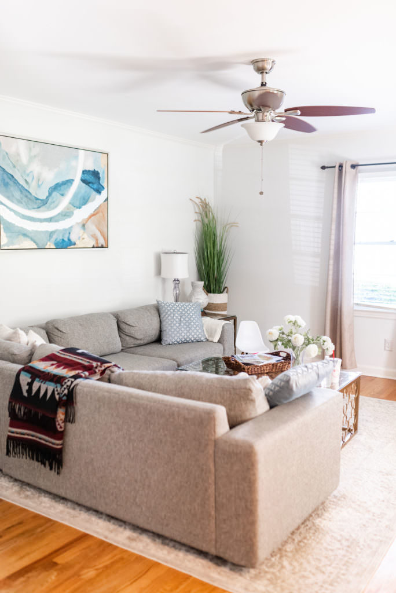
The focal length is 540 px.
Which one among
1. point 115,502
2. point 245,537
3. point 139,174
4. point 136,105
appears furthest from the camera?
point 139,174

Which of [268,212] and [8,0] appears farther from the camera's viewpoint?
[268,212]

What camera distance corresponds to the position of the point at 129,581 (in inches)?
88.5

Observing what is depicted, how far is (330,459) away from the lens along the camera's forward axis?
2.83 meters

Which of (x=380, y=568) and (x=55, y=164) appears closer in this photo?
(x=380, y=568)

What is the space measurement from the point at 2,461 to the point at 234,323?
3385mm

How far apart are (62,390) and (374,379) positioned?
3838 mm

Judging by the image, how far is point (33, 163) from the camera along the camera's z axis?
4.41m

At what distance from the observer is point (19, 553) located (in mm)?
2445

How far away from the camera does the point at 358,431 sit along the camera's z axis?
402cm

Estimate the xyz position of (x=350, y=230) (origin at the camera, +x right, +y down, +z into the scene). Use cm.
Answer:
(158, -69, 562)

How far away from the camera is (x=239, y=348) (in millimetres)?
4934

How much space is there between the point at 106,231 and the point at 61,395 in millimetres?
2682

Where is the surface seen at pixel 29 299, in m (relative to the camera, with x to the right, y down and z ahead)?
(-1.39, 0.02, 4.50)

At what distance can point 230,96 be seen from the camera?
4.23 metres

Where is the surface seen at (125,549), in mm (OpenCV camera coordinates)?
(-330, 1149, 2467)

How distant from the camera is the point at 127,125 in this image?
527 centimetres

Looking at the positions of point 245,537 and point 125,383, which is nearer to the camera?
point 245,537

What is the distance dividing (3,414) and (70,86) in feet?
7.75

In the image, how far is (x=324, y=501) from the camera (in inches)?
114

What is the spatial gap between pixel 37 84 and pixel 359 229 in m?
3.53

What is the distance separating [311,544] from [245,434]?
707mm

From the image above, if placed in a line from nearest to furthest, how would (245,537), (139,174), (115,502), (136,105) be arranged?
(245,537) → (115,502) → (136,105) → (139,174)
